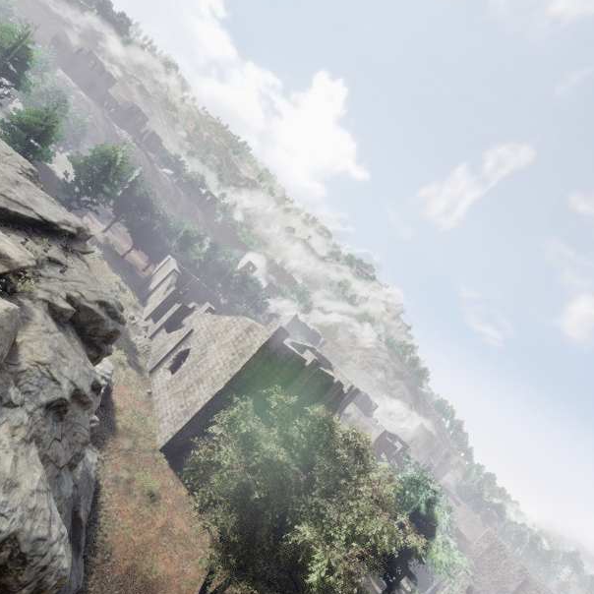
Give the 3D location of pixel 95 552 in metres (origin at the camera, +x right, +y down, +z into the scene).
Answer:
(-8.91, 11.27, 14.00)

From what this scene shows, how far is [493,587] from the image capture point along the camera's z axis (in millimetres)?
48278

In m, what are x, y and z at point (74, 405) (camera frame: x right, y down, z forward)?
(-4.95, 2.41, 6.96)

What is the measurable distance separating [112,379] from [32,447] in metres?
19.6

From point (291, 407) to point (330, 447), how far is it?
11791 millimetres

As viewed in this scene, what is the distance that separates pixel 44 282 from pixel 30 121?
23312 mm

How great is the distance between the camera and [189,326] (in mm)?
30932

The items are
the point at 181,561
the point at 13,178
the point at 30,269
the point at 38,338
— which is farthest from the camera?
the point at 181,561

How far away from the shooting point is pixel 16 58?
29.2 metres

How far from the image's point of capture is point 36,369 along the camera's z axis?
19.0 ft

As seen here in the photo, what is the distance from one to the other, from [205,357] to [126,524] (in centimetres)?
1277

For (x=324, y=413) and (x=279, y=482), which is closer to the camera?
(x=279, y=482)

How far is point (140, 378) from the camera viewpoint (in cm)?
2840

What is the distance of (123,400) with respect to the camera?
78.0 ft

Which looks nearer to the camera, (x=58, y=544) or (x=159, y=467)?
(x=58, y=544)

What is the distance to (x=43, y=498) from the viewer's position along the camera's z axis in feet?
15.3

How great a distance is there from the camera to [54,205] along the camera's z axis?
37.5ft

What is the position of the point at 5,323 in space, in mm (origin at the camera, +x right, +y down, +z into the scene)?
(-4665, 415, 4972)

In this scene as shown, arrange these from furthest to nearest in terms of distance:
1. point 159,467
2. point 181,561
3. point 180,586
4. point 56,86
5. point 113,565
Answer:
point 56,86
point 159,467
point 181,561
point 180,586
point 113,565

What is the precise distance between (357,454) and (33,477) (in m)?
18.7

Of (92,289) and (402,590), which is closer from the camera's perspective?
(92,289)

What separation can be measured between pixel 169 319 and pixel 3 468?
32.3 metres

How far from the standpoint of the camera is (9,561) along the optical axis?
3.94 m
